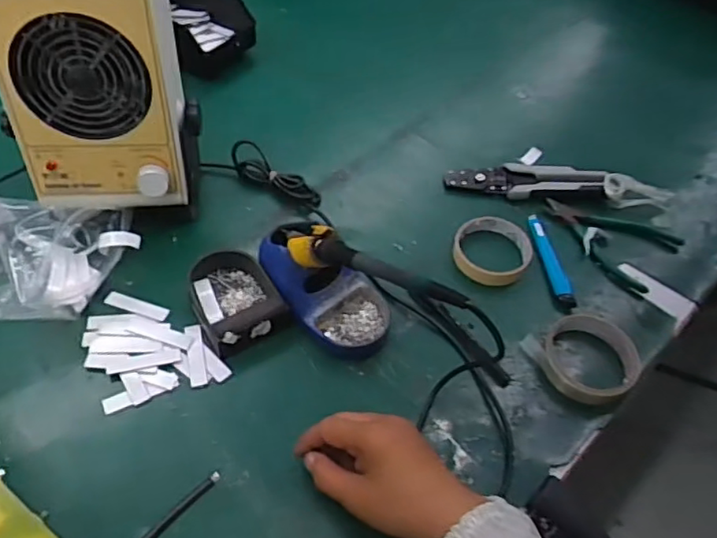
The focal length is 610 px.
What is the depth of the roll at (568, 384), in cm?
58.8
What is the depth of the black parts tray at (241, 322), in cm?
59.5
